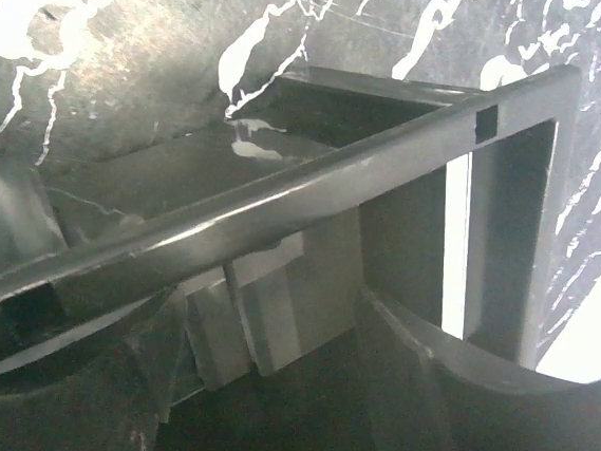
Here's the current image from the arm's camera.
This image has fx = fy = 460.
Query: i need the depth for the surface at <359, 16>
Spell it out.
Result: sixteen centimetres
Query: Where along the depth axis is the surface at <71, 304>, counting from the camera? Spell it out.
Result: seven centimetres
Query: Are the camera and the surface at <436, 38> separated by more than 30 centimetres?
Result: no
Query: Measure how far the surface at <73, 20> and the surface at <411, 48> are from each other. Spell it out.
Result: twelve centimetres
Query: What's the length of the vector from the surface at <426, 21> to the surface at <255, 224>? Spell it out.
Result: fourteen centimetres
